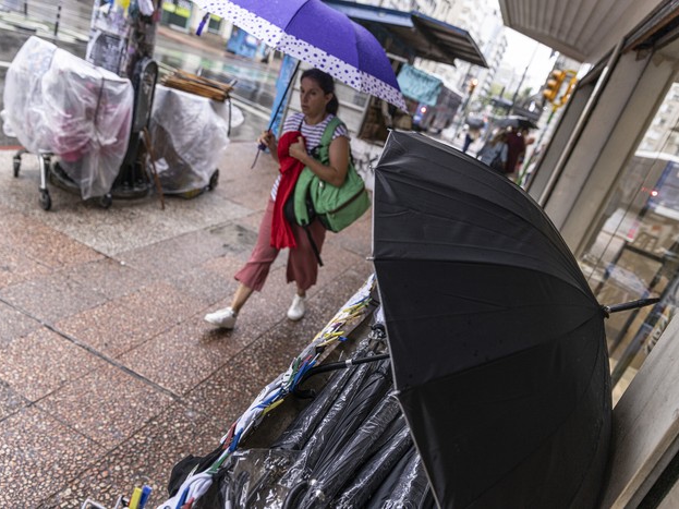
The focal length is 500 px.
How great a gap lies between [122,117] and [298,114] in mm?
2348

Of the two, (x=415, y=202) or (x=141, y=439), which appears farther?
(x=141, y=439)

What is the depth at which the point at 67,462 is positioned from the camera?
247cm

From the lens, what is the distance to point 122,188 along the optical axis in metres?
5.85

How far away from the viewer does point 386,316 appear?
1.17 metres

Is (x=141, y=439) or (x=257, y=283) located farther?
(x=257, y=283)

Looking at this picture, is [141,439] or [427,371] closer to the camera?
[427,371]

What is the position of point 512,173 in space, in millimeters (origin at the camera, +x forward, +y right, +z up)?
(9557, 3273, 1525)

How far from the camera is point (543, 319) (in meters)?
1.33

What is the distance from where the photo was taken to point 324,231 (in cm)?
402

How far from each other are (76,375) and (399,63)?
9.03 m

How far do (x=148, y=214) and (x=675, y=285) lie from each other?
5059 mm

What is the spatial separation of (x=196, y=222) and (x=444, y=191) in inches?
191

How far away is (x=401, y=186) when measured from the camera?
1.48 meters

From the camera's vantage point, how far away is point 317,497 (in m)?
1.50

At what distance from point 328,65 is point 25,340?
260 cm

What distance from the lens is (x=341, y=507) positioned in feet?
4.93

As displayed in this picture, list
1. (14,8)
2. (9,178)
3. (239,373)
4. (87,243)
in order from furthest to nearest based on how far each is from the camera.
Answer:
(14,8)
(9,178)
(87,243)
(239,373)

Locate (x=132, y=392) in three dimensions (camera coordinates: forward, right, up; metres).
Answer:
(3.04, -1.25, -0.84)

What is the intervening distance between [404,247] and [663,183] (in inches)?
133

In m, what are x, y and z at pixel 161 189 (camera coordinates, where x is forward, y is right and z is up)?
(6.34, -2.23, 0.82)

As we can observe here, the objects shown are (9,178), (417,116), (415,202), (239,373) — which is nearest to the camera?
(415,202)

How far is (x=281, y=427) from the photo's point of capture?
2.01 m
